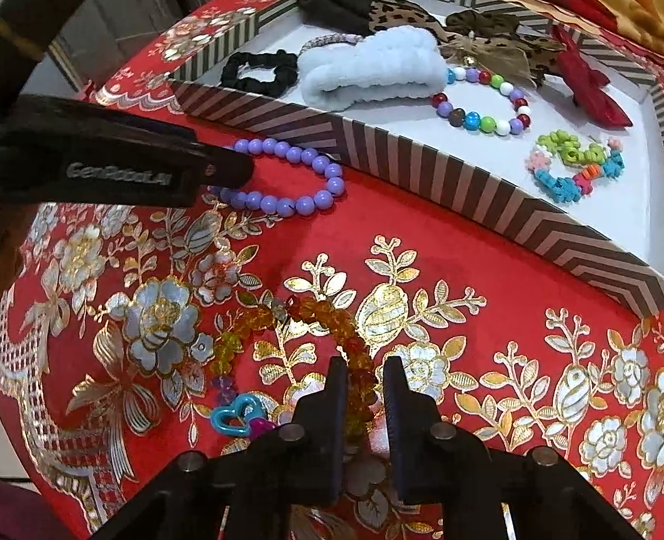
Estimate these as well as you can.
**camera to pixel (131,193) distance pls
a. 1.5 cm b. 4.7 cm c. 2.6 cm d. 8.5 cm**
d

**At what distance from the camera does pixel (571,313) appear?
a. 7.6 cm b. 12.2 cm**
b

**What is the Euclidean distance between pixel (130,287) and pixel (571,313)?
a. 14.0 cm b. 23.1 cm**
b

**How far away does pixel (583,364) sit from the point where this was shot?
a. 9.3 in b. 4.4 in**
b

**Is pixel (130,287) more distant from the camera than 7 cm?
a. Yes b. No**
a

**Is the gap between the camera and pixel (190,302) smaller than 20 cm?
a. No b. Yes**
b

